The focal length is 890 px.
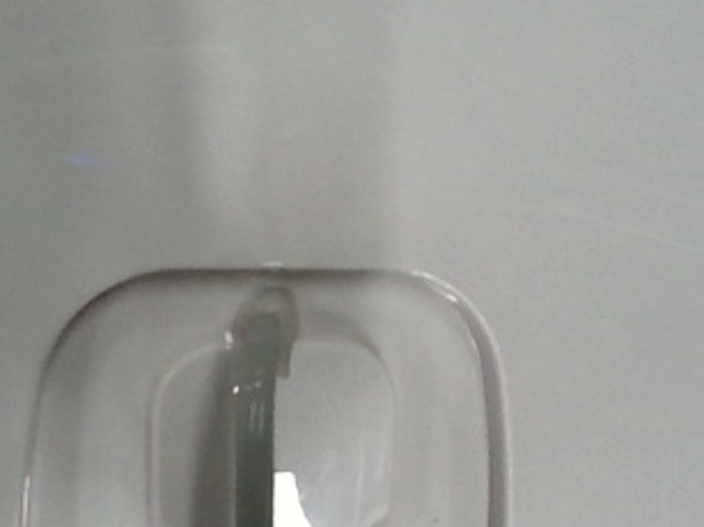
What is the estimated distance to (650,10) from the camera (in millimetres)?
177

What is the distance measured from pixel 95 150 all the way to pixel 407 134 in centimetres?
5.8

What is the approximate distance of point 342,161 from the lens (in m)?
0.17

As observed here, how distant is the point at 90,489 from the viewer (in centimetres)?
17.6

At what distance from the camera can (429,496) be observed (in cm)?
19.0

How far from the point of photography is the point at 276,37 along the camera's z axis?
0.16m

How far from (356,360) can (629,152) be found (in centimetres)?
6.9

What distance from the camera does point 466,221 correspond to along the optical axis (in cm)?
17.7

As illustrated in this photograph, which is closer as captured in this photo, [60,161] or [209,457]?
[60,161]

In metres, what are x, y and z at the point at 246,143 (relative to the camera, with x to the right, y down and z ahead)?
(-0.020, -0.022, 0.165)

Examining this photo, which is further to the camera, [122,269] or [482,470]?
[482,470]

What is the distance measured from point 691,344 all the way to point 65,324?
130 mm

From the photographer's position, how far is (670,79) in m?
0.18

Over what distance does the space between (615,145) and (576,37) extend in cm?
2.3

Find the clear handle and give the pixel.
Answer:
(260, 390)

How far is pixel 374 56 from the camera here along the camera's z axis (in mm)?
167

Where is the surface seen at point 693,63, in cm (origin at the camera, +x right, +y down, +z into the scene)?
(6.8, -4.0, 18.1)
